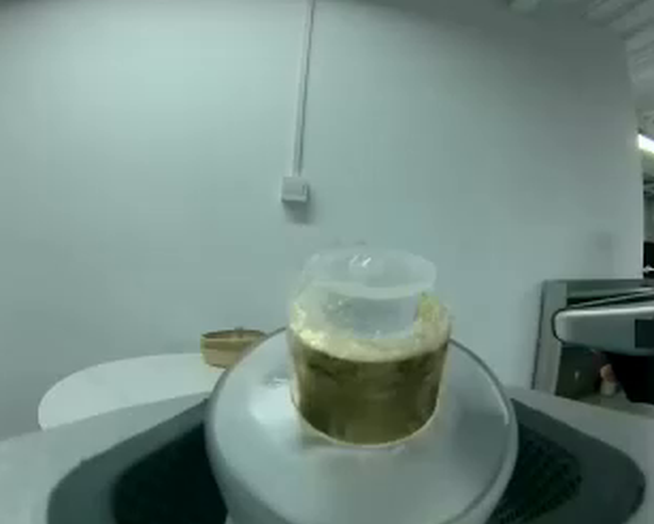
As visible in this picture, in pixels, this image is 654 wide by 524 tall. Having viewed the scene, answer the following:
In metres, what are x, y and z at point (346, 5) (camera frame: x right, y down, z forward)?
(0.062, -1.065, 1.098)

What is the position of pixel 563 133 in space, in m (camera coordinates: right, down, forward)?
(1.155, -0.622, 1.260)

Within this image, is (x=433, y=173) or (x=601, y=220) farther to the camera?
(x=601, y=220)

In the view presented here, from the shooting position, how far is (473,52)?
1181mm

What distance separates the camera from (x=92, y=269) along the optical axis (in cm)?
104.1

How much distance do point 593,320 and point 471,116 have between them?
1287mm

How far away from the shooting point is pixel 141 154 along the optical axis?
3.413 ft

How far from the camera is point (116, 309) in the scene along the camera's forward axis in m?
1.061

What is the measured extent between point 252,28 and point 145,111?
516 mm

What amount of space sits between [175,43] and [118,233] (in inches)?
29.36

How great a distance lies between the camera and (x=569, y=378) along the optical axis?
47.86 inches

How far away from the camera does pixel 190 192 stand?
1073mm

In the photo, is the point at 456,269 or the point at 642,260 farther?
the point at 642,260

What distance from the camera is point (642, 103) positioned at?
161.9 cm

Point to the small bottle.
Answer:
[361, 484]

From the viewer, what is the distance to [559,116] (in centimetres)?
125.2

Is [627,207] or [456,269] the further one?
[627,207]

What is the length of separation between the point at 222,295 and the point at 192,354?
23.6 cm
